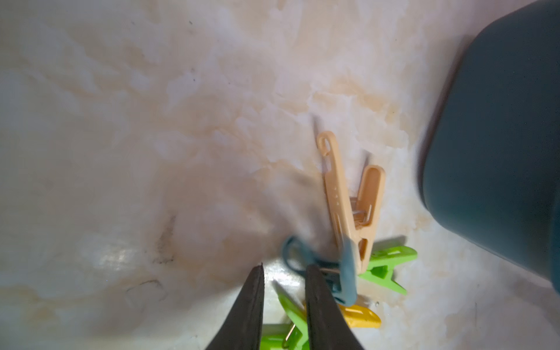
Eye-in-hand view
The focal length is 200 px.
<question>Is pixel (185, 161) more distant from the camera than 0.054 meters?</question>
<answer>yes</answer>
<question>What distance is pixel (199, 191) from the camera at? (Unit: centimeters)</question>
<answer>approx. 8.1 centimeters</answer>
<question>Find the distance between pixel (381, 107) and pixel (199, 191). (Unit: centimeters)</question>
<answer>approx. 10.5 centimeters</answer>
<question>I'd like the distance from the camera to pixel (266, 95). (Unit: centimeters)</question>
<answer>approx. 8.6 centimeters</answer>
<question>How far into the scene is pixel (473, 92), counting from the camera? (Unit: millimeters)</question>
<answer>approx. 113 millimeters</answer>
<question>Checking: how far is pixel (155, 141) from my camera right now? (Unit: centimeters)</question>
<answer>approx. 7.3 centimeters</answer>
